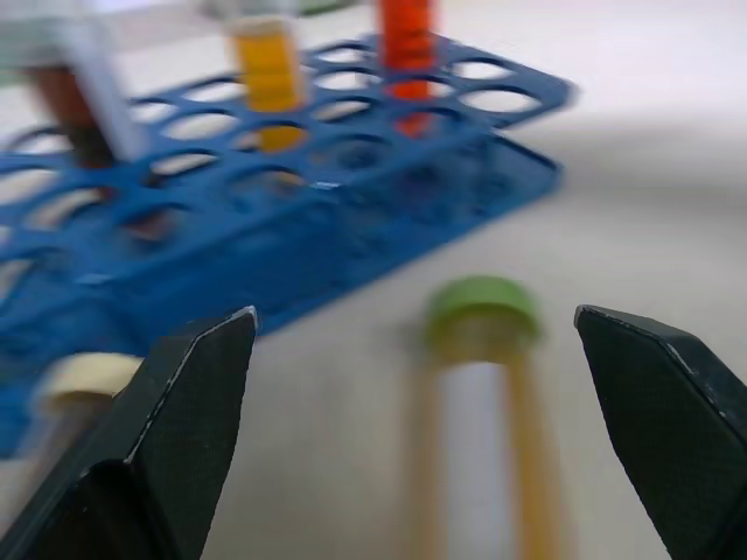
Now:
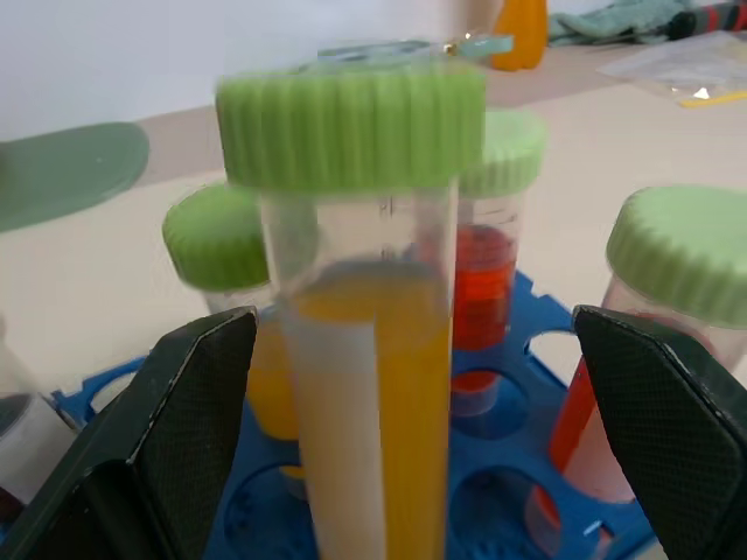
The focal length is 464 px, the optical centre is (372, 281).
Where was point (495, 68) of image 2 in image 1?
out of view
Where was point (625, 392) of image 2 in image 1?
on the gripper
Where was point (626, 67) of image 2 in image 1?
out of view
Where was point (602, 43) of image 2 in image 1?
out of view
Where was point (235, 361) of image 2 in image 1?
on the gripper
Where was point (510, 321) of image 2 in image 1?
[445, 55]
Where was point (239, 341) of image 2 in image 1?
on the gripper
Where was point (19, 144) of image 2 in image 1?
out of view
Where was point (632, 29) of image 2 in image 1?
out of view
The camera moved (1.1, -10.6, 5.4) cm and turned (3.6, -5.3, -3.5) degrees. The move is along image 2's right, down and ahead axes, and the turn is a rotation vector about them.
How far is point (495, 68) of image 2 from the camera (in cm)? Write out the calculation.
Same point in image 1: out of view, so can't triangulate
Depth by eye ~ 54.3 cm
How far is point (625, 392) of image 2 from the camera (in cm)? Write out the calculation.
Same point in image 1: it moves with the camera, so can't triangulate
Depth by eye ~ 8.2 cm
